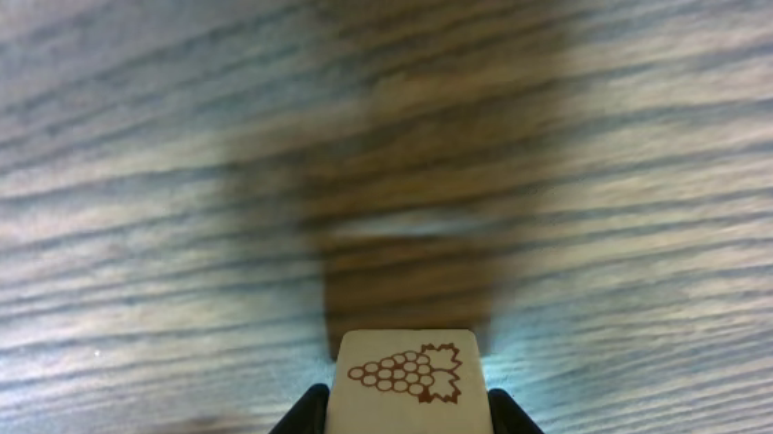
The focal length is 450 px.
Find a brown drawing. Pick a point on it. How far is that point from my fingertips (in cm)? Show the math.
Where the fingertips would meet: at (419, 409), depth: about 9.5 cm
Brown drawing: at (416, 372), depth: about 9.0 cm
Ahead = object depth - fingertip depth = 9.0 - 9.5 = -0.5 cm
Right of the fingertips: about 0.0 cm
Down from the fingertips: about -0.9 cm
Distance = sqrt(ahead^2 + right^2 + down^2) = sqrt((-0.5)^2 + 0.0^2 + (-0.9)^2) = 1.0 cm
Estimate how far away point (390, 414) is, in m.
0.08
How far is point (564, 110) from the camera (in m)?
0.08
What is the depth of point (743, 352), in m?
0.11
